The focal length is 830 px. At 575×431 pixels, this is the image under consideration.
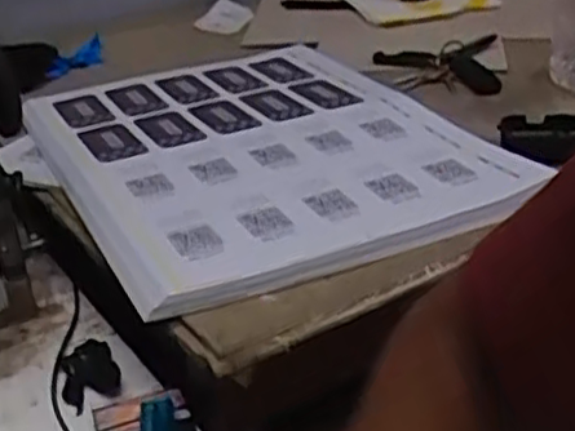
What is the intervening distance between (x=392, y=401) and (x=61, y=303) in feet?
1.30

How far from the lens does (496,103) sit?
0.87 meters

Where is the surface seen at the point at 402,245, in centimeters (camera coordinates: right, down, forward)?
(8.3, 2.2, 60.1)

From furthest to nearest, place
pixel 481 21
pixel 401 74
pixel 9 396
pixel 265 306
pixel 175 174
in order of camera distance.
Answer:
pixel 481 21 > pixel 401 74 > pixel 175 174 > pixel 9 396 > pixel 265 306

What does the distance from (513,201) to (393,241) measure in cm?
10.6

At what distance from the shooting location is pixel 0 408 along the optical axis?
595 mm

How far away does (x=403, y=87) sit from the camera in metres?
0.91

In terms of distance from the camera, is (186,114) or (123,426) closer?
(123,426)

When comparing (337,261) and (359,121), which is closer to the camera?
(337,261)

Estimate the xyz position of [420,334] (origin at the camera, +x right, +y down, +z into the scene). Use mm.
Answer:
(69, 62, 431)

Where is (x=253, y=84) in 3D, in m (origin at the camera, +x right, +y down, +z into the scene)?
(-0.036, -0.139, 0.887)

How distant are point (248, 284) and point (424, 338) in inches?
6.30

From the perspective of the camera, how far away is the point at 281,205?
2.081 ft

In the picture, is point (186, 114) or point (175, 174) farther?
point (186, 114)

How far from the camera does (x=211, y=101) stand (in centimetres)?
84.8

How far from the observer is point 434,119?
77.8 cm

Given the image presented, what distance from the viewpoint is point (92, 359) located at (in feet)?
2.05

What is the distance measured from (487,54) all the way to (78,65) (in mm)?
495

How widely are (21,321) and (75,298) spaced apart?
0.175 feet

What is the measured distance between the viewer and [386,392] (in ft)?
1.36

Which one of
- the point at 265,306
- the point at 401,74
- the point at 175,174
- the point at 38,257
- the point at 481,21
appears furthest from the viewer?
the point at 481,21

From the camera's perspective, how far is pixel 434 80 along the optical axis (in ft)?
2.94

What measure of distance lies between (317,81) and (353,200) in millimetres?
271
